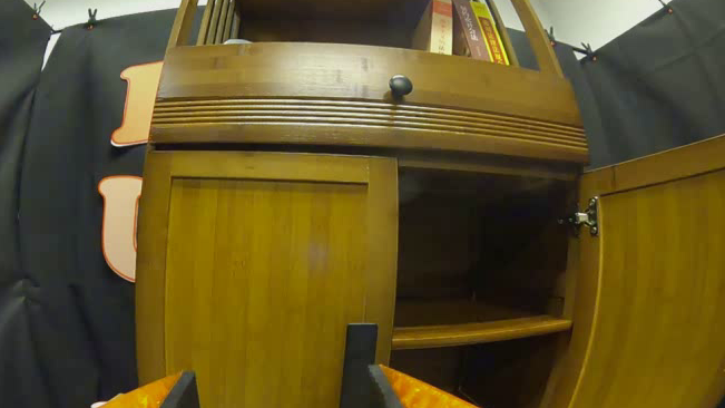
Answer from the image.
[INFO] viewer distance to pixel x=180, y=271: 33 centimeters.
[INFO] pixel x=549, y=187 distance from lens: 48 centimeters.
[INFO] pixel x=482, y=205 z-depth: 70 centimeters.
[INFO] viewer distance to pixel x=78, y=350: 69 centimeters.
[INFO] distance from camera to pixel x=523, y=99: 43 centimeters.
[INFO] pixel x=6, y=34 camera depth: 51 centimeters.
